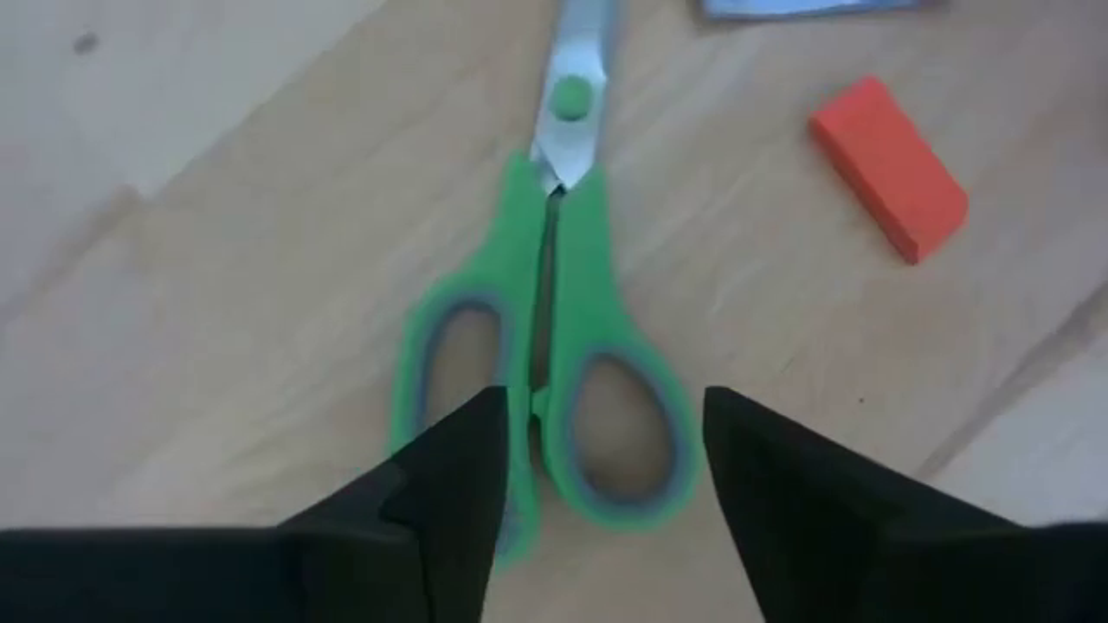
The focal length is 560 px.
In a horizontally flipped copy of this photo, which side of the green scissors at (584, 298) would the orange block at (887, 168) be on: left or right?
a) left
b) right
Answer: a)
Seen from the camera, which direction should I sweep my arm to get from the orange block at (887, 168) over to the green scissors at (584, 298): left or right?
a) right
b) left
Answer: b)
